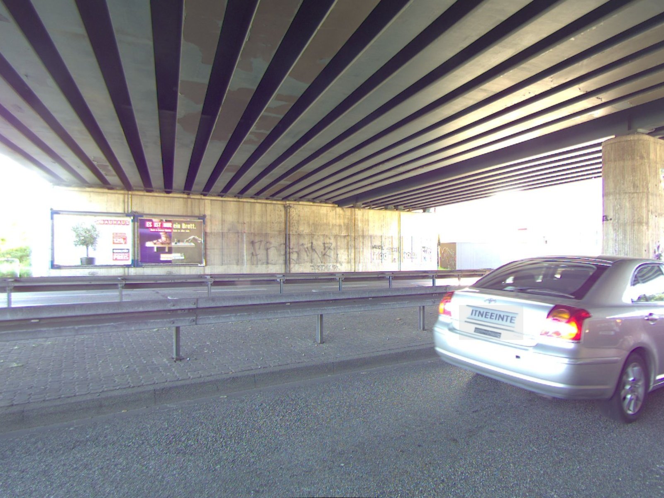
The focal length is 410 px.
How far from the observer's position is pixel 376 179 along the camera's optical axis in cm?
2277

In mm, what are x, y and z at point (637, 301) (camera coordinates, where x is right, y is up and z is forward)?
(2909, -478, 3869)

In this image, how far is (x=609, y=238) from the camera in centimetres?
1238

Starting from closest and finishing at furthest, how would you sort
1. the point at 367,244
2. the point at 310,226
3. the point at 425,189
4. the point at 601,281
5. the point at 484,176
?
the point at 601,281 < the point at 484,176 < the point at 425,189 < the point at 310,226 < the point at 367,244

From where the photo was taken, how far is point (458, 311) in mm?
3900

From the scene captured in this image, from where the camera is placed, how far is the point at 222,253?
2547 centimetres

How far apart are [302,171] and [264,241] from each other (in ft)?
27.7

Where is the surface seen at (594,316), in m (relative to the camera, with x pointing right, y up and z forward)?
(2.18, -0.54, 3.38)

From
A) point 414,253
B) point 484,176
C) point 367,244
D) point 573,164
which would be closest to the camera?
point 573,164

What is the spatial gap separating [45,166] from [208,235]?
8751 millimetres

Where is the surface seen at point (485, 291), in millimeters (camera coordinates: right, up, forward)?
(1468, -387, 3897)

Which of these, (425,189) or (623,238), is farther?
(425,189)

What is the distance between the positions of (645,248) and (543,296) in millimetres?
11429

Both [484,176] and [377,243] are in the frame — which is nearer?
[484,176]

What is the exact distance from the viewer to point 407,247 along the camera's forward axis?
33012 mm

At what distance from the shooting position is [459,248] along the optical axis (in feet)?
121

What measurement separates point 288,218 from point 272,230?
1.44 metres

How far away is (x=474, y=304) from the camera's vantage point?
3.89m

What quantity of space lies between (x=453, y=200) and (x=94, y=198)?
2401cm

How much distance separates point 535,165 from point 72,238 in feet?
76.0

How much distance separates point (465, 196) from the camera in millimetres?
30054

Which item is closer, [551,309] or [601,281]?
[551,309]

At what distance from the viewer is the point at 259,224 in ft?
87.5
